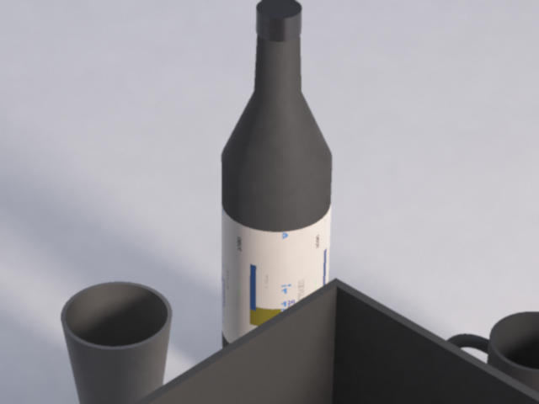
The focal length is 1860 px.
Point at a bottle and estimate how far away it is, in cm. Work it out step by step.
Location: (274, 185)
Opposite edges: (221, 174), (331, 174)
Span in pixels = 331 - 221 = 110 px
Real span ≈ 7.4 cm
Depth = focal length × real span / span in pixels = 1860 × 7.4 / 110 = 125.1 cm
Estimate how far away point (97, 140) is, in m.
1.63
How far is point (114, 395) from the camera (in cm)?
127.2
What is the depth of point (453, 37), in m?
1.79
